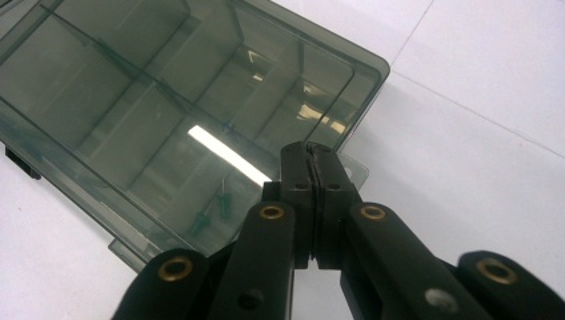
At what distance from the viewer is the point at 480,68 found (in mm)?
185

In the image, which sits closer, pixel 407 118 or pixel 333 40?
pixel 333 40

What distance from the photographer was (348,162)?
0.14 metres

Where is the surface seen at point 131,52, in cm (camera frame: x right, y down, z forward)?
(-9.7, -6.9, 18.6)

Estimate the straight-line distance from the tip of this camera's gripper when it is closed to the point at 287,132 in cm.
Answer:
7.3

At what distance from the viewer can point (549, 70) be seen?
7.12 inches

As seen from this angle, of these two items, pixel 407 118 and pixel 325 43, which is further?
pixel 407 118

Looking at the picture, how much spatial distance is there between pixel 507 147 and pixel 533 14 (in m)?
0.10

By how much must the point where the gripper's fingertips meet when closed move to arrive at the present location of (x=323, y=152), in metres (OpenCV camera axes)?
(0.006, -0.009, -0.008)

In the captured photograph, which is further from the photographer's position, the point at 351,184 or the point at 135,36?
the point at 135,36

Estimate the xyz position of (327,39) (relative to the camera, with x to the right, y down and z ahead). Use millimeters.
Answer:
(23, -62, 148)

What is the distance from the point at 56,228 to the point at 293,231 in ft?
0.60

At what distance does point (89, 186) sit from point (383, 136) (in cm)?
16.6

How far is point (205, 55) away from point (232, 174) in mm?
74

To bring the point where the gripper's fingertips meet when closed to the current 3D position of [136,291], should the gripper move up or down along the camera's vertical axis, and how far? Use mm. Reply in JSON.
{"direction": "down", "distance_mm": 17}

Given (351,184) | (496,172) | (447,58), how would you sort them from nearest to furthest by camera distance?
(351,184), (496,172), (447,58)

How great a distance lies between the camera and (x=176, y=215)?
145 mm

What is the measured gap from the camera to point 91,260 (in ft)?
0.56

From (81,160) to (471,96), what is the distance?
0.25 metres

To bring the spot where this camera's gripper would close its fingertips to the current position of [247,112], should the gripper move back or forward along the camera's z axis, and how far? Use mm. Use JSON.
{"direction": "forward", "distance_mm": 38}

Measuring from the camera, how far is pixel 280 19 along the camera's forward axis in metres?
0.15

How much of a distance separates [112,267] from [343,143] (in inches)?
5.95

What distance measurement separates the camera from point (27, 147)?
0.17m

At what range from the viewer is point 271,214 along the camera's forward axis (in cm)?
7.3

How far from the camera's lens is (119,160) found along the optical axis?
0.16m

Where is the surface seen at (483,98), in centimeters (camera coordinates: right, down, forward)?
(12.6, -3.9, 18.0)

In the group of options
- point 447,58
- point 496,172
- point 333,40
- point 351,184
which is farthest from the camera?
point 447,58
